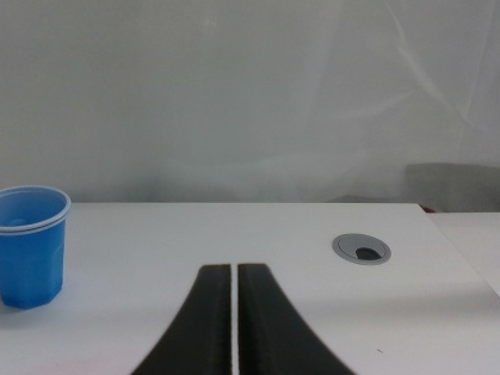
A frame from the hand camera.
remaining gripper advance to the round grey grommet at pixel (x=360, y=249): 37.7 cm
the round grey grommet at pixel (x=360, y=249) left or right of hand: right
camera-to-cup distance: 44.5 cm
